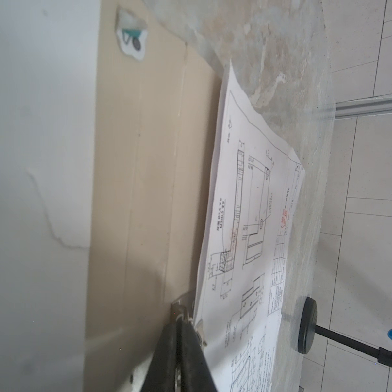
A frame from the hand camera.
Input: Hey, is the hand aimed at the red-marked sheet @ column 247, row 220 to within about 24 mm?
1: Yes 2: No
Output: 2
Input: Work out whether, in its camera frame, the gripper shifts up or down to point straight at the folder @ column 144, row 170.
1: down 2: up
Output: 2
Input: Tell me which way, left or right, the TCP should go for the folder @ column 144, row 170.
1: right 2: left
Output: 2
